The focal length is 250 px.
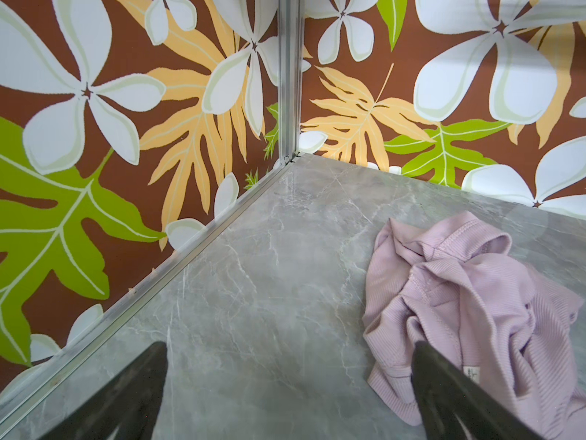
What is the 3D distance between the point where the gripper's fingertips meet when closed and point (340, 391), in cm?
14.5

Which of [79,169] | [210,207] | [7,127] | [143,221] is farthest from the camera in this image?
[210,207]

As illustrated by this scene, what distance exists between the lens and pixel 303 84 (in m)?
0.512

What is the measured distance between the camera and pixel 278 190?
429 millimetres

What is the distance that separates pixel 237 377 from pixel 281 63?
491 millimetres

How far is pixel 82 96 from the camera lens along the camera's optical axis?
0.214 meters

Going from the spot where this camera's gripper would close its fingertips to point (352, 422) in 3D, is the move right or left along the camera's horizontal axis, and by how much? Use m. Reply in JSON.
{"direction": "right", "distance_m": 0.048}

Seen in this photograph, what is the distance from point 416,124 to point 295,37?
0.271 metres

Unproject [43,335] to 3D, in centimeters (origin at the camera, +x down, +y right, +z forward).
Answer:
(10.7, -24.7, 24.1)

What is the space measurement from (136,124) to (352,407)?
1.077ft

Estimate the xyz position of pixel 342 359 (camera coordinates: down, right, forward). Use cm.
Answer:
(11.8, 4.5, 22.6)

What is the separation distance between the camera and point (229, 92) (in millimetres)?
378

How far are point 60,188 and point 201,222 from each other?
200mm

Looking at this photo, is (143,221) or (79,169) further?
(143,221)

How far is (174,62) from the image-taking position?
283 millimetres

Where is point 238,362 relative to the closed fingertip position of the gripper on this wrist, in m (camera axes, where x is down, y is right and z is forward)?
(0.069, -0.047, 0.126)

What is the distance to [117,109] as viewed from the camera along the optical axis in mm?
243

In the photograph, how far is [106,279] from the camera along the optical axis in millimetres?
284

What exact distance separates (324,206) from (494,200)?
0.951 ft

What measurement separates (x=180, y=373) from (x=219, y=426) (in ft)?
0.178

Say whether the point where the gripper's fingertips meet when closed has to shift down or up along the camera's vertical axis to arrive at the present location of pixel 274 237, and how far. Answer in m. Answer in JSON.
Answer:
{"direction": "up", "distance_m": 0.027}

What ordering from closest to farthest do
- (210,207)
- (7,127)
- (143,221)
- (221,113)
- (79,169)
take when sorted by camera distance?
(7,127) < (79,169) < (143,221) < (221,113) < (210,207)

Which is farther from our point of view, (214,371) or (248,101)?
(248,101)

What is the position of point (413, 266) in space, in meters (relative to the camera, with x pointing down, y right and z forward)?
(0.042, 0.118, 0.244)

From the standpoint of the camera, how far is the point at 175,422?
0.616 feet

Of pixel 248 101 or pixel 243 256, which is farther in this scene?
pixel 248 101

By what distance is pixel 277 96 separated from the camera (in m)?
0.513
